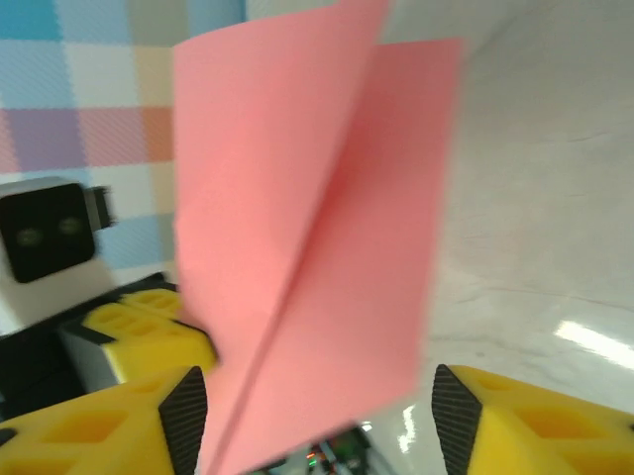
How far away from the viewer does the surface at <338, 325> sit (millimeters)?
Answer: 123 millimeters.
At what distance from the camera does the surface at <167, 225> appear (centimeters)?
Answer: 64.6 centimeters.
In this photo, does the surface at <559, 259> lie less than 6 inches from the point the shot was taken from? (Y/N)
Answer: N.
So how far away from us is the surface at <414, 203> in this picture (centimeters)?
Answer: 11.0 centimeters.
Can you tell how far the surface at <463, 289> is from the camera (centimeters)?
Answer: 27.1 centimeters.
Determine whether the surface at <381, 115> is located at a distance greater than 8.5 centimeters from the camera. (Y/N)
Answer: Y.
